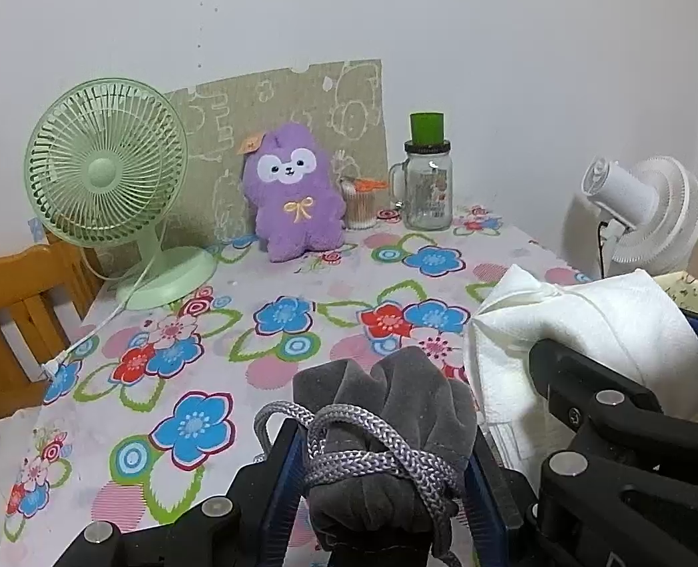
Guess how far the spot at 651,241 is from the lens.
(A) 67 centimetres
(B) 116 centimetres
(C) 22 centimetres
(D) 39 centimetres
A
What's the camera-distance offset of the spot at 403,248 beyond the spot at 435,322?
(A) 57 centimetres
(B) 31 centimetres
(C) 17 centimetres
C
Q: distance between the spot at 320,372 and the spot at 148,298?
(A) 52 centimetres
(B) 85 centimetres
A
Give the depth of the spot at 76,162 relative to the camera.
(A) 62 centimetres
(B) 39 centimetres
B
